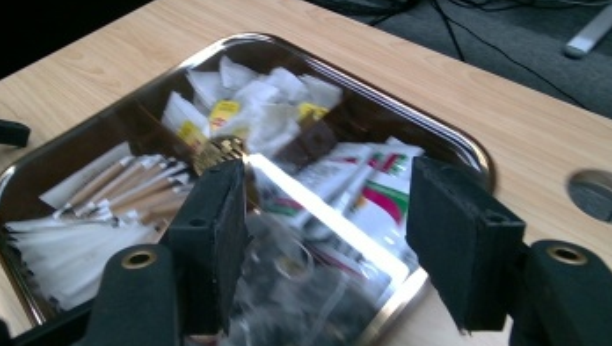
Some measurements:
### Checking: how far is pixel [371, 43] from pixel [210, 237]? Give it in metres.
Somewhere around 0.399 metres.

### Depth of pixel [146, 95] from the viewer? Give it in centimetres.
It's roughly 30.1 centimetres from the lens.

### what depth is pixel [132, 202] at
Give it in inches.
Roughly 10.0 inches.

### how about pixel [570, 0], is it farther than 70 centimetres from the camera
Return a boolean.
true

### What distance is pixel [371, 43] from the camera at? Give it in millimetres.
424 millimetres from the camera.

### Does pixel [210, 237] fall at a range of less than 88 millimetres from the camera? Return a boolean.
true

